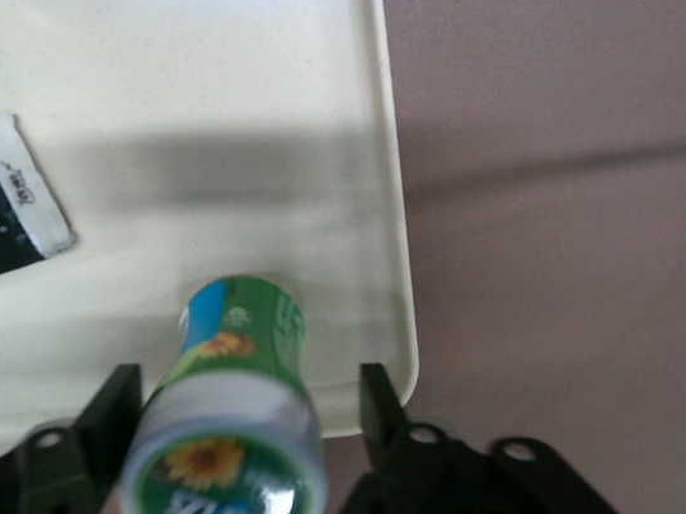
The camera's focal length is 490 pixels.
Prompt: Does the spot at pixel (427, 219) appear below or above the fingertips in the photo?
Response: Above

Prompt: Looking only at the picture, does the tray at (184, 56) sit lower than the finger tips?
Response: No

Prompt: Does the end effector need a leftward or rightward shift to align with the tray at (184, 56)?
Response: Left

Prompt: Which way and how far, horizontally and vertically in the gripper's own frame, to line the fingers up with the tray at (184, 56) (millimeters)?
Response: 26 millimeters left, 105 millimeters up

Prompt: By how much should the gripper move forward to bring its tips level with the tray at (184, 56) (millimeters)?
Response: Approx. 33 millimeters

